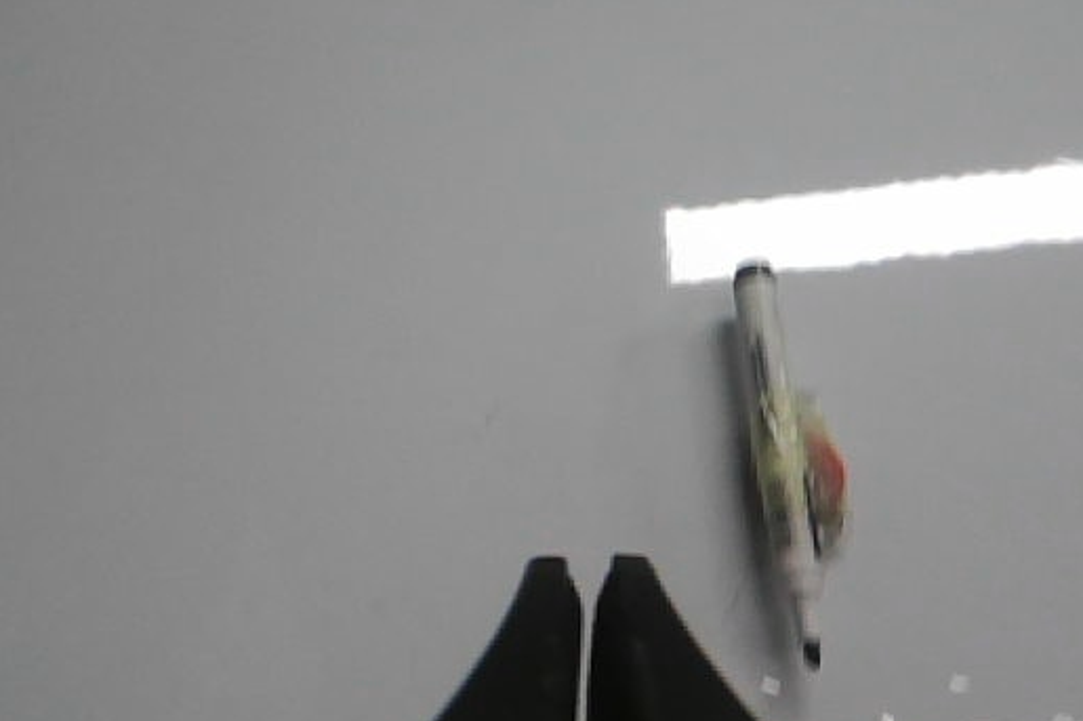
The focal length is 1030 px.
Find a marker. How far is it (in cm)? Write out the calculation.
Position in the image: (800, 467)
Edges: (756, 264), (823, 589)
Size in the image = √((823 - 756)² + (589 - 264)²) = 332 px
True size ≈ 11.1 cm
Depth = focal length × true size / size in the image = 1030 × 11.1 / 332 = 34.4 cm
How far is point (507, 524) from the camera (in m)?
0.340
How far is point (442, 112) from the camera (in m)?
0.416
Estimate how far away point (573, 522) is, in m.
0.340
